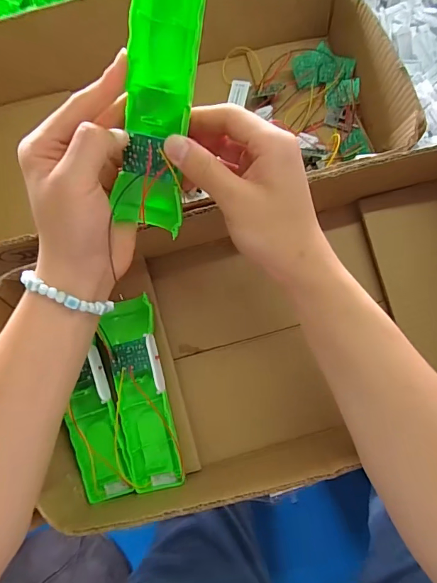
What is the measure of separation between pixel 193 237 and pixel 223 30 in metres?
0.242

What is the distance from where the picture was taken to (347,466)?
28.8 cm

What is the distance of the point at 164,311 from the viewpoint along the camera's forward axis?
1.287ft

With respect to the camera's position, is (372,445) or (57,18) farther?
(57,18)

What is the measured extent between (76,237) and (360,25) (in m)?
0.365

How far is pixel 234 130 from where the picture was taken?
10.30 inches

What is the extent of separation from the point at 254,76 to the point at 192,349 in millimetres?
314

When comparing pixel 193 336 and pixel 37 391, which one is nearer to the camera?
pixel 37 391

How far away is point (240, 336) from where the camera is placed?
37.9 cm

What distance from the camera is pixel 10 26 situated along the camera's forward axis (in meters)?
0.431

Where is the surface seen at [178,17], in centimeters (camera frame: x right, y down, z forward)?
(-2.3, -16.1, 25.4)

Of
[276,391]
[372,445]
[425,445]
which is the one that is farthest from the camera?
[276,391]

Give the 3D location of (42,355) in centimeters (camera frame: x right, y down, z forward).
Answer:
(-11.4, 4.3, 27.3)

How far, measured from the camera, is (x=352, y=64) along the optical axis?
1.446 ft

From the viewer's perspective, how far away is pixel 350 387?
0.264 meters

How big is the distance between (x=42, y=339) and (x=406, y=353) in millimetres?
232

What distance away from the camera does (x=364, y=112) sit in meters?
0.438

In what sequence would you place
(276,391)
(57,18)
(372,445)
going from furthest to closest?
(57,18), (276,391), (372,445)

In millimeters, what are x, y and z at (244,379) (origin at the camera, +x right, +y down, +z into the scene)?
(24, 82, 374)

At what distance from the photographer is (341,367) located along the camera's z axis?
26.5cm

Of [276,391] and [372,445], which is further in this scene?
[276,391]

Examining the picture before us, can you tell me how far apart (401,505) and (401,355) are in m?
0.099

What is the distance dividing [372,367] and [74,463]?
25.6cm
